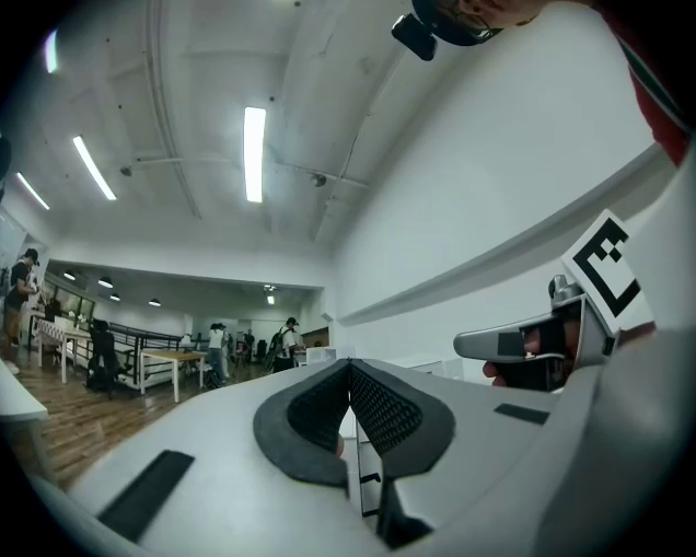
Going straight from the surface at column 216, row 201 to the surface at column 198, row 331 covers 3.75 m.
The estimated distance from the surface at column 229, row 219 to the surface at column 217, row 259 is 0.88 m.
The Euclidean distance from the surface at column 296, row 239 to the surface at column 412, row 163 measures 2.52 m.
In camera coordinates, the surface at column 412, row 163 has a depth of 1.33 m.
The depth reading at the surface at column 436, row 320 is 1.20 m.
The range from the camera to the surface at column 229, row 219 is 2.77 m.
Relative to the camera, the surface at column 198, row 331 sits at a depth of 3.70 m.
